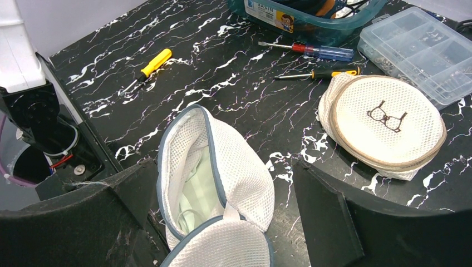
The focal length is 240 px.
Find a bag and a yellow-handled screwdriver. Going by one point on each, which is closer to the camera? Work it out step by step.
Bag: pixel (380, 119), depth ≈ 39.0 cm
Yellow-handled screwdriver: pixel (164, 55), depth ≈ 52.8 cm
Depths: 39.0 < 52.8
Closer: bag
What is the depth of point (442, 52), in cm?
42.3
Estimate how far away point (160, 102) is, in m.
0.482
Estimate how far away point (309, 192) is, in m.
0.117
